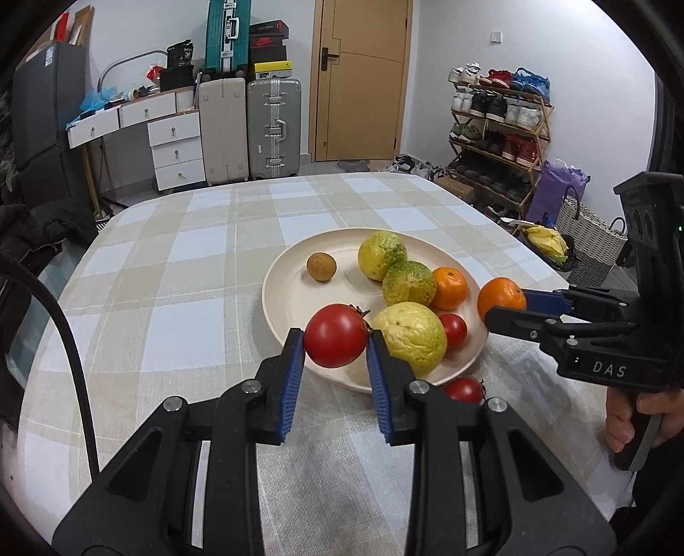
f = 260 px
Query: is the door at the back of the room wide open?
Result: no, the door is shut.
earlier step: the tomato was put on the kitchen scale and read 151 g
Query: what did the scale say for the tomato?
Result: it read 151 g.
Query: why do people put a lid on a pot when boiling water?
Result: a lid keeps the heat in so the water boils faster.
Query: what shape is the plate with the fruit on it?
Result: the plate is round.
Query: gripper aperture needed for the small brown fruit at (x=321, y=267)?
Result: 1.4 inches
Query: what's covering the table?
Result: the table has a pale checked cloth in white and beige on it.
